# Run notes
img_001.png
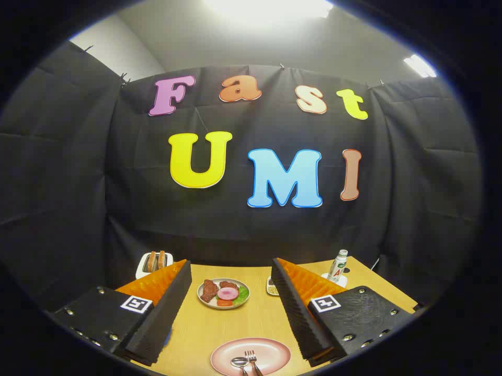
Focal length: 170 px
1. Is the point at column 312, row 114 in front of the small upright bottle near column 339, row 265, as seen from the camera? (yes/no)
no
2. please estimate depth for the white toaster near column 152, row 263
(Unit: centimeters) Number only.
42.0
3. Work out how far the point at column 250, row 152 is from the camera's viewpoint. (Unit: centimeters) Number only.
76.1
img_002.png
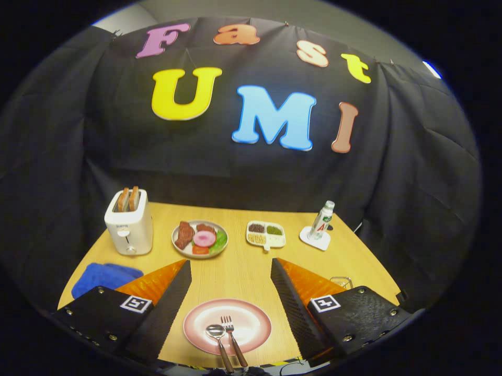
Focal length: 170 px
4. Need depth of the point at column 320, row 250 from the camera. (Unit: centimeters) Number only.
63.8
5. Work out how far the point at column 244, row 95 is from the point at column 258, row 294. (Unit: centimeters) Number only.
80.8
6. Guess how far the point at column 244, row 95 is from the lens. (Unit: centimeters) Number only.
61.1
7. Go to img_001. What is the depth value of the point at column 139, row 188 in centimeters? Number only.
71.1
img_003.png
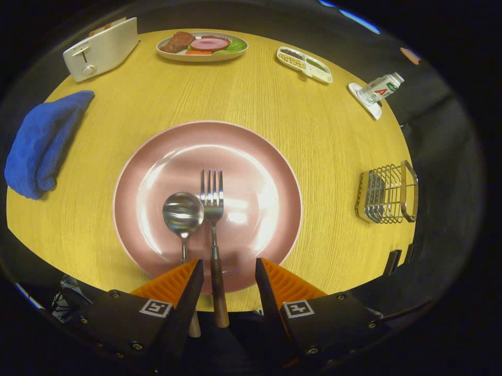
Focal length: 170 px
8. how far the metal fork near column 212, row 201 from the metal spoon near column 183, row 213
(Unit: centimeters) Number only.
3.7
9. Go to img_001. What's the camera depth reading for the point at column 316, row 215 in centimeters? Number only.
82.9
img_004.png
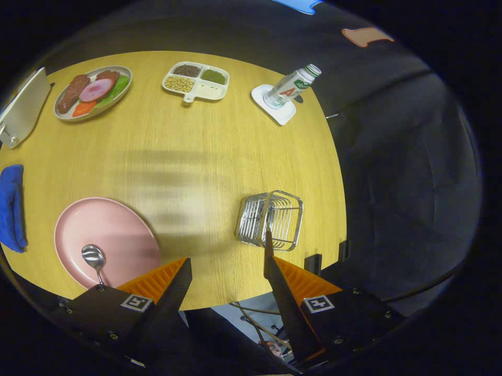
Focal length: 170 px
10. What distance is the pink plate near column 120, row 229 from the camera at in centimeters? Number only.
20.9
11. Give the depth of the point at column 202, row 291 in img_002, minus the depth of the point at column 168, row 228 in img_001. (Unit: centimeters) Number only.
-38.2
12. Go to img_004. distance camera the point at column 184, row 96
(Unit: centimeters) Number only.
31.2
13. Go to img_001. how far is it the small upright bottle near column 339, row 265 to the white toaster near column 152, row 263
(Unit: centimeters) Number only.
71.5
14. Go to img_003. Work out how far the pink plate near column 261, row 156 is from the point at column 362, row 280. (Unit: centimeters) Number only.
36.2
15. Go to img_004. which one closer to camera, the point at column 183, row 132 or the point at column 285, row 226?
point at column 183, row 132
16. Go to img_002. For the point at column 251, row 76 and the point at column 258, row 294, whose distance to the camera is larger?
point at column 251, row 76
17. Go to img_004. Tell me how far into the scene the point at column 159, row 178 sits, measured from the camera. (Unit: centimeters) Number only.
27.4
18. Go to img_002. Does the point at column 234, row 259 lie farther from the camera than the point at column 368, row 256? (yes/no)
no
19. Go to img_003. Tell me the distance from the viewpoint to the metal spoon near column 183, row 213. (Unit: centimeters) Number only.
16.0
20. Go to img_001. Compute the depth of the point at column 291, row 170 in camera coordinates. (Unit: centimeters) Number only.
78.8
